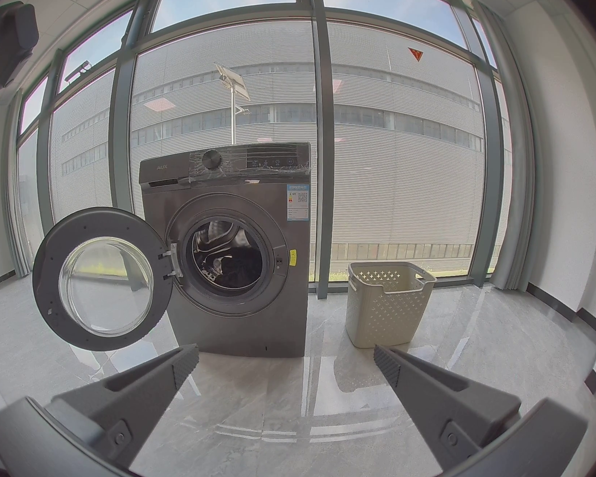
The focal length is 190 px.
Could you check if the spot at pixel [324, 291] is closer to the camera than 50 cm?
No.
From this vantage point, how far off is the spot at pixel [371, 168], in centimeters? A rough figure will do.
114 cm.
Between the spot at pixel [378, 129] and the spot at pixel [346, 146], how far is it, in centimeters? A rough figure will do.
25 cm.
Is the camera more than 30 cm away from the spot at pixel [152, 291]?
Yes.
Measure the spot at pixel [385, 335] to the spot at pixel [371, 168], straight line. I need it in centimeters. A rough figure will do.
95 cm.
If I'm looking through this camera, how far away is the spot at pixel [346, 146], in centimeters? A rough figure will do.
109 cm.
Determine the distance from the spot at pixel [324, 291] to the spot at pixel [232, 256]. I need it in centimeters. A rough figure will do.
76 cm.
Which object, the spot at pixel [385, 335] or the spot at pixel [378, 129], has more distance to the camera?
The spot at pixel [378, 129].
